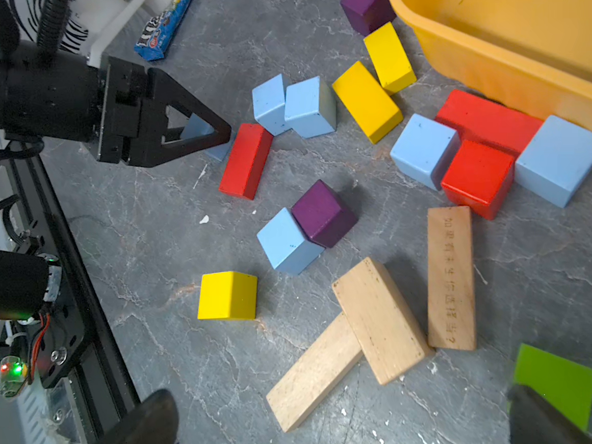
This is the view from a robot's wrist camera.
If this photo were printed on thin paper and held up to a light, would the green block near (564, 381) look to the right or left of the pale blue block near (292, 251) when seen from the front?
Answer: Right
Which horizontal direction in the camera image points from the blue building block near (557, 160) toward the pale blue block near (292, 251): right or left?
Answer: Left
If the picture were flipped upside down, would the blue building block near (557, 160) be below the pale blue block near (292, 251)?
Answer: Yes
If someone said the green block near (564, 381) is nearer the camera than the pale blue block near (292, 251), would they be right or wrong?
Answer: Right
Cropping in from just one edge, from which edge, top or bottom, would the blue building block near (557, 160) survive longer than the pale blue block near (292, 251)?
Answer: Bottom
